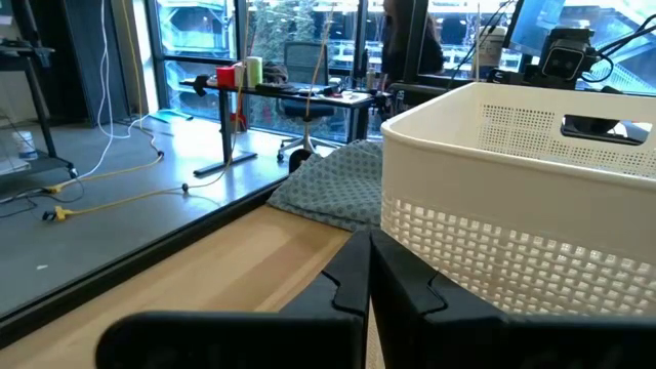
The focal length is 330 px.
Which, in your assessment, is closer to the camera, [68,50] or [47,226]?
[47,226]

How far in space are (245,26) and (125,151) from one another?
1958 millimetres

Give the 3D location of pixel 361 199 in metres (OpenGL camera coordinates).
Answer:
(0.047, -0.018, -0.512)

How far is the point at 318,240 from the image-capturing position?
0.461 m

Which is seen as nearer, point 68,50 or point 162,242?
point 162,242

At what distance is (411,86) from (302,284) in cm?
92.9

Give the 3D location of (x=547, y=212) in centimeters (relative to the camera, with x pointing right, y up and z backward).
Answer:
(7.4, -0.8, -11.1)

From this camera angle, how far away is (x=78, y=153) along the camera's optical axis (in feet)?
10.824

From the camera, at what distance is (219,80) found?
8.303 feet

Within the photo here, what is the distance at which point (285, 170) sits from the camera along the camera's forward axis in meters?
3.369

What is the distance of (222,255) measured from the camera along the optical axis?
0.413 metres

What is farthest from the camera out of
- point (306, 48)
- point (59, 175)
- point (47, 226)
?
point (306, 48)

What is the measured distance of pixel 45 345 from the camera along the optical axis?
277mm

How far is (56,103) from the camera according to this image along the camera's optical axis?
4.046 meters

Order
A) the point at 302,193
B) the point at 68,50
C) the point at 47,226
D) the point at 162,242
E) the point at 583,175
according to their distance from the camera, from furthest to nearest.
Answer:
1. the point at 68,50
2. the point at 47,226
3. the point at 302,193
4. the point at 162,242
5. the point at 583,175

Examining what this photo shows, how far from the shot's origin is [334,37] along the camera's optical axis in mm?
3421

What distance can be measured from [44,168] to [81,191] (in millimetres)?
419

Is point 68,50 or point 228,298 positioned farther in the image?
point 68,50

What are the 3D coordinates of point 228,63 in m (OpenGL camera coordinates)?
(-1.342, 1.630, -4.313)

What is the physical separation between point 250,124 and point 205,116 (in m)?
0.762

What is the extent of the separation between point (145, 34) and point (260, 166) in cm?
283.4

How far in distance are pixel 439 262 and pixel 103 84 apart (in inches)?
205.59

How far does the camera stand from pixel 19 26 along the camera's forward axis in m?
3.410
